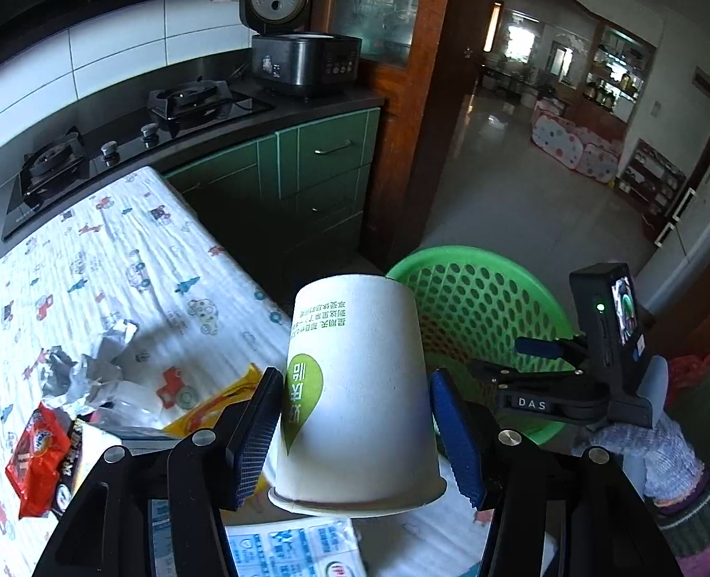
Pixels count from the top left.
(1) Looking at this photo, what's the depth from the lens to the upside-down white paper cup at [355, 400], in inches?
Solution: 3.8 inches
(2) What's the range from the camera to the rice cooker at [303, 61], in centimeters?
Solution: 68.9 centimeters
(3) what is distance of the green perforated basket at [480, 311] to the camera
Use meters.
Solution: 0.473 meters
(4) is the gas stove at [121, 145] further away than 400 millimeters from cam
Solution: yes
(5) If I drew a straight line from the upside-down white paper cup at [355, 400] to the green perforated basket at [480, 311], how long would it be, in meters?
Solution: 0.424 meters
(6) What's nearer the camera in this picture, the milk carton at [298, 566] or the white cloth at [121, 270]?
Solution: the milk carton
